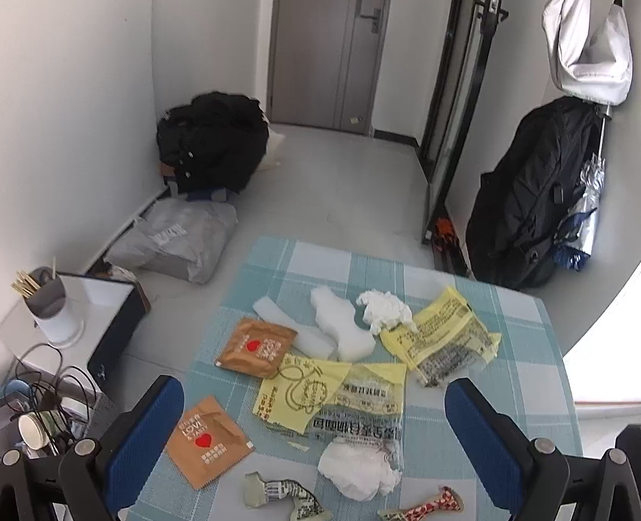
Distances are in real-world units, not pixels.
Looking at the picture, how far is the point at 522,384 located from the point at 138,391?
2.552 feet

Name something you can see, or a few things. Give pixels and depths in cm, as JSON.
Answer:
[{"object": "brown sachet", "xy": [207, 442], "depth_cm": 20.5}, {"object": "checked table", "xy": [533, 384], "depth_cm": 27.9}, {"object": "red twisted wrapper", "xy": [422, 510], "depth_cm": 17.1}, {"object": "crumpled tissue", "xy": [359, 469], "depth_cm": 19.2}]

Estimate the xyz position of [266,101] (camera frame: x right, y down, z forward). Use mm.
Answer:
(-423, -1306, 2274)

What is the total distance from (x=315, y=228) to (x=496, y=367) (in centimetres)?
97.5

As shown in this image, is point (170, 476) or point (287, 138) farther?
point (287, 138)

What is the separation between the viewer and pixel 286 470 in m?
0.201

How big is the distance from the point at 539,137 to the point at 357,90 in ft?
6.568

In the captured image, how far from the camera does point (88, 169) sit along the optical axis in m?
0.729

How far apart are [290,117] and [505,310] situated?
2.381 metres

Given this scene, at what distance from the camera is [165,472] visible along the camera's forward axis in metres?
0.180

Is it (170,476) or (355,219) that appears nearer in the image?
(170,476)

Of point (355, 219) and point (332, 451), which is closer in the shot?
point (332, 451)

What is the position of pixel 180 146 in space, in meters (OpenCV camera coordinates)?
(-0.472, -0.401, 0.935)

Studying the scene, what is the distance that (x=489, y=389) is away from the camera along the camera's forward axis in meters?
0.275

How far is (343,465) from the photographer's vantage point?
19.7 cm

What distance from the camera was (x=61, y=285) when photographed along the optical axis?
20.53 inches

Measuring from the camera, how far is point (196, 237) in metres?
0.888

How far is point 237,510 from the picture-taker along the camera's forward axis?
0.170 meters
